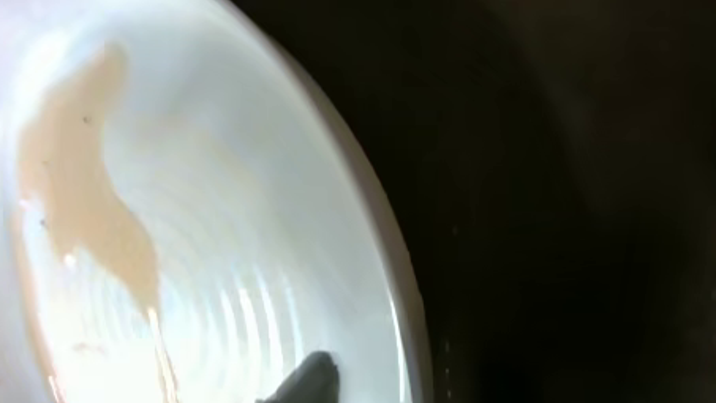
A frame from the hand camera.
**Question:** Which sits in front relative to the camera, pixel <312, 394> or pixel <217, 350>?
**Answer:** Pixel <312, 394>

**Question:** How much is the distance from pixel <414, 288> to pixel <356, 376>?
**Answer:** 2.3 centimetres

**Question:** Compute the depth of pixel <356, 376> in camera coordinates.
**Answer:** 11.0 centimetres

